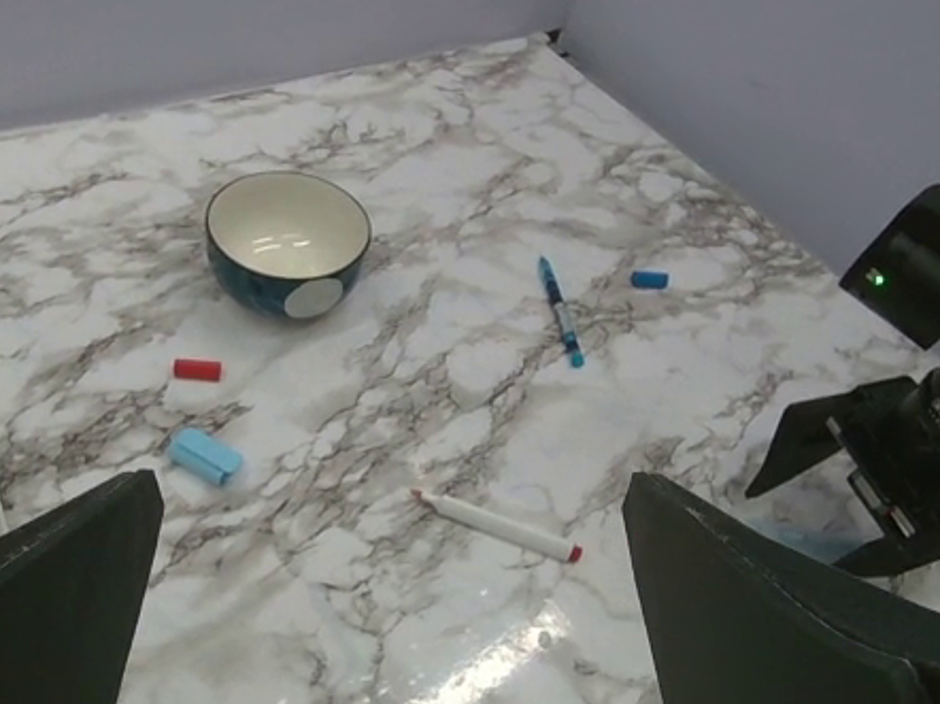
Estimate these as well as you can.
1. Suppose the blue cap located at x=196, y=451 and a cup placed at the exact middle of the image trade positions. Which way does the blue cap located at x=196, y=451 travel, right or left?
right
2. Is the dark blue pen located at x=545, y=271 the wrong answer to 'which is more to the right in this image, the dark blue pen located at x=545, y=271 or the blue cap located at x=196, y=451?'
no
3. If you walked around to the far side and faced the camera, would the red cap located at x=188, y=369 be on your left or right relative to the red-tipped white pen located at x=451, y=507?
right
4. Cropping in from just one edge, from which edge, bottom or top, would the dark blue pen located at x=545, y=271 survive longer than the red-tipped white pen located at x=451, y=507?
bottom
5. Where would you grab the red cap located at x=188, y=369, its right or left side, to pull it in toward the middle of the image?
right
